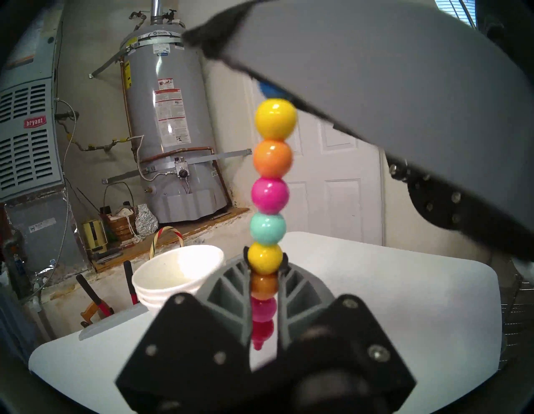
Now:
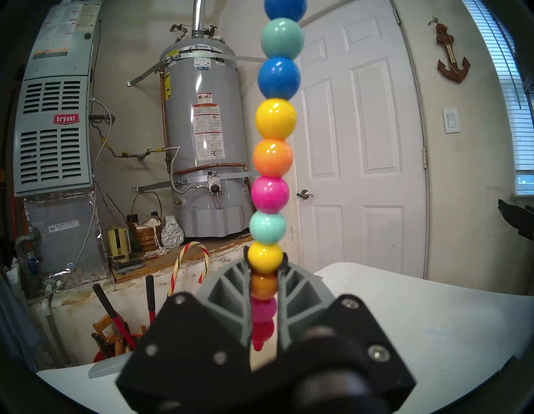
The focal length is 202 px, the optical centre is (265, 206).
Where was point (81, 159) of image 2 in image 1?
[51, 159]
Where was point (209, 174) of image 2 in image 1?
[176, 159]
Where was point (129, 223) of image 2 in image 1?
[102, 215]
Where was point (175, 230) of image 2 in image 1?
[149, 218]
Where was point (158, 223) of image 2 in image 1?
[131, 212]
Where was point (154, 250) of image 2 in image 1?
[130, 239]
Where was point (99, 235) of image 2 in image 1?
[76, 230]
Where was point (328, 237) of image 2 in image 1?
[296, 212]
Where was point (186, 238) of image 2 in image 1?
[160, 224]
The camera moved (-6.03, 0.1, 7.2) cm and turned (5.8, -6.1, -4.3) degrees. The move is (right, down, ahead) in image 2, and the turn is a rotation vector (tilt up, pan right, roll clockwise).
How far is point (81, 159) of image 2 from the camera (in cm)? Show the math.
In image 1: (51, 159)
Lens distortion: too large to triangulate
Depth ≈ 74.6 cm
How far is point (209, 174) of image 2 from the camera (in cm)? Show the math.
In image 1: (176, 159)
Lens distortion: small
Corrected for the turn = (176, 159) rotated by (-5.8, 6.1, 4.3) degrees = (205, 176)
Parallax in x = 205 − 209 = -4 px, too small to triangulate
Depth ≈ 130.4 cm
